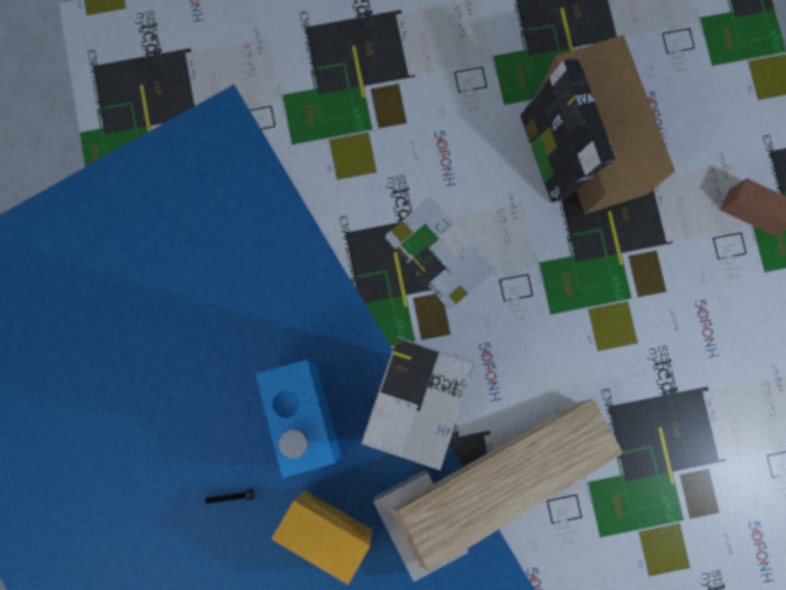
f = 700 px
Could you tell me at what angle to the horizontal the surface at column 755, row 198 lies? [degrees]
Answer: 1
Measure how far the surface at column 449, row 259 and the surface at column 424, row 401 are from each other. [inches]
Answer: 9
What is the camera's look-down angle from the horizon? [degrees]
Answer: 81
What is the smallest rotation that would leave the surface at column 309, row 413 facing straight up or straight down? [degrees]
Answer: 0
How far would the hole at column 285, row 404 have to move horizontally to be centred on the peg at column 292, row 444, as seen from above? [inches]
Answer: 1
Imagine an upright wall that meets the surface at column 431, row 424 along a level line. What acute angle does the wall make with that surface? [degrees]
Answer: 90
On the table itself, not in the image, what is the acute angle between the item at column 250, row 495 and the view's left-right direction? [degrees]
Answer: 8
